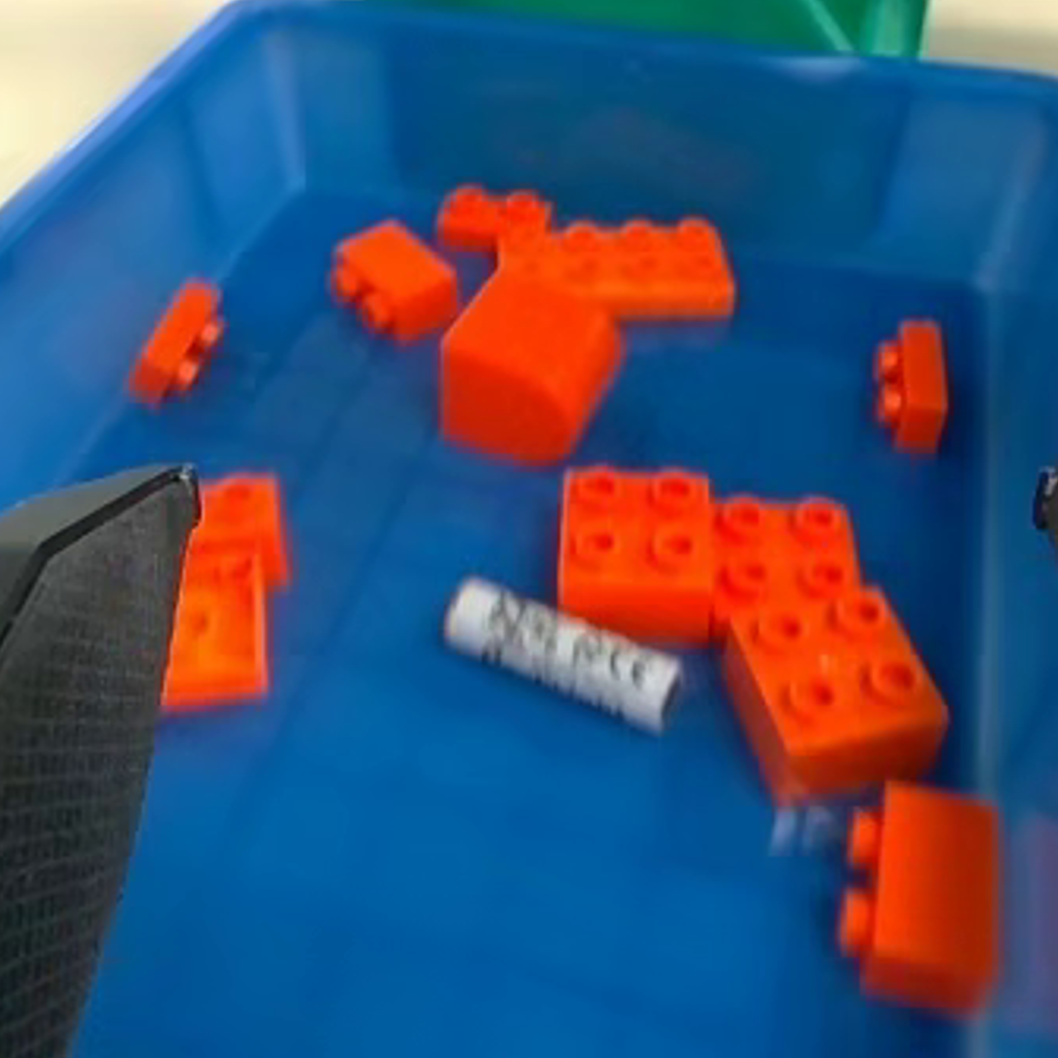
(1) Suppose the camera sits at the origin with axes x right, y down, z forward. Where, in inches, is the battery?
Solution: (0.8, 1.9, 8.9)
